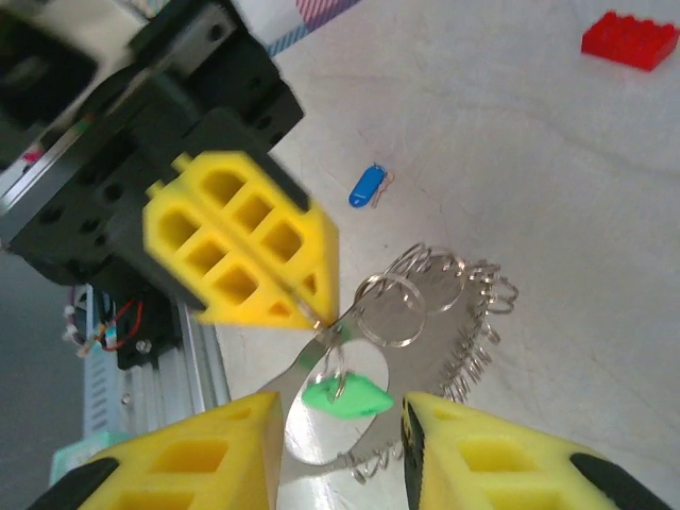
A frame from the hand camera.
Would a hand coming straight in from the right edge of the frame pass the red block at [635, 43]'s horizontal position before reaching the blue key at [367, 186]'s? yes
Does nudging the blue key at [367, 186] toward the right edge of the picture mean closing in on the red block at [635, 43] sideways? yes
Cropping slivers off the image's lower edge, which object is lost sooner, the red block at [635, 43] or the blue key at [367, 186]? the blue key
